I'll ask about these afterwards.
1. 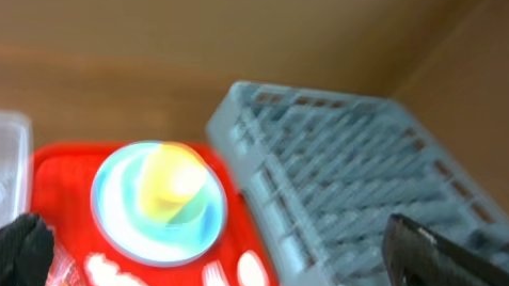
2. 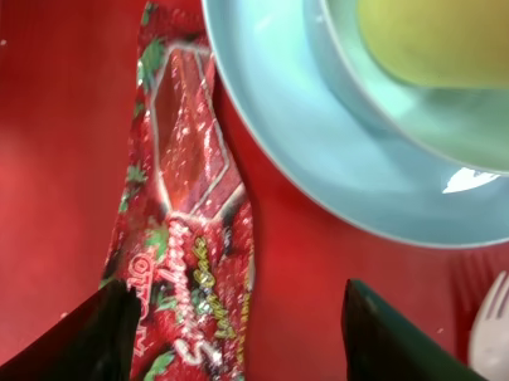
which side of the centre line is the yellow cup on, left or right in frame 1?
Left.
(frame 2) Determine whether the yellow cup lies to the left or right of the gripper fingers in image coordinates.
Right.
